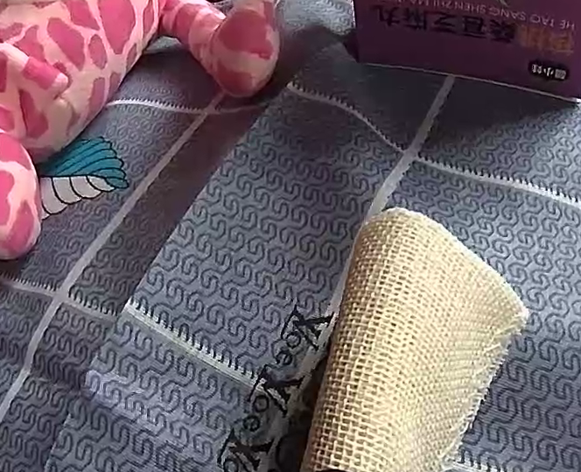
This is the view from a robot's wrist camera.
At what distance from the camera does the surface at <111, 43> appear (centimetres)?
22.0 centimetres
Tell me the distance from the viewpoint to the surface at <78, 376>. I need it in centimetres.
15.1 centimetres
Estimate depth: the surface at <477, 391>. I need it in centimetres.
12.0 centimetres
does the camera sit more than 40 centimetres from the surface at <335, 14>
No
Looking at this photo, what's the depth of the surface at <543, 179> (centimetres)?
17.7 centimetres
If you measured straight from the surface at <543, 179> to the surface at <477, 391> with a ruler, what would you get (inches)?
3.7 inches
